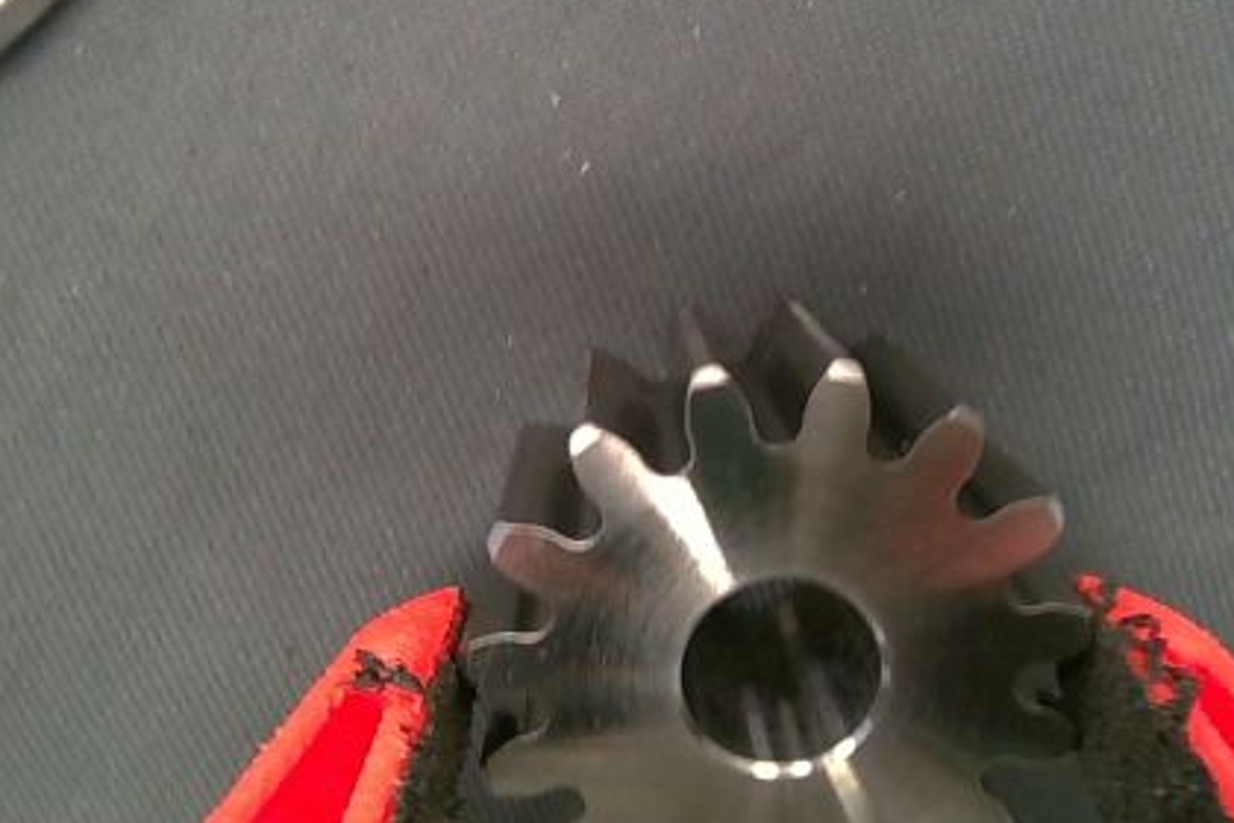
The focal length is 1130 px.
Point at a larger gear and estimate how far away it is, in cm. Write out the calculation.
Position in the image: (774, 659)
Edge pixels: (509, 492), (992, 760)
Size in the image = sqrt((992 - 509)**2 + (760 - 492)**2) = 552 px
Physical size ~ 4.2 cm
Depth = focal length * physical size / size in the image = 1130 * 4.2 / 552 = 8.6 cm
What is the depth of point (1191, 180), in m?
0.114
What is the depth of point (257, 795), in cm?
6.8
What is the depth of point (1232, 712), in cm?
7.4
